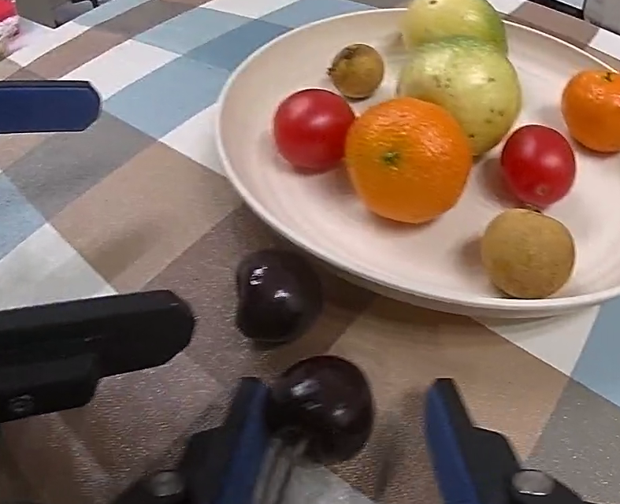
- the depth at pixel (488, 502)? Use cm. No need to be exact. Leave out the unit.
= 7
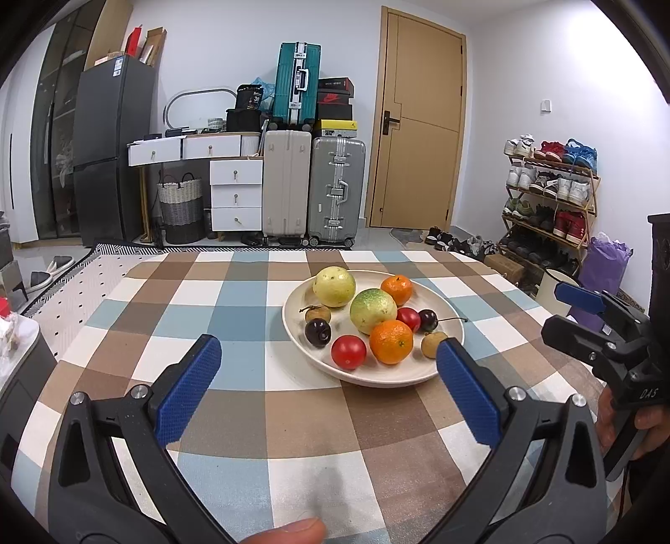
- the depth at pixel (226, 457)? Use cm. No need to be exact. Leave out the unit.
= 13
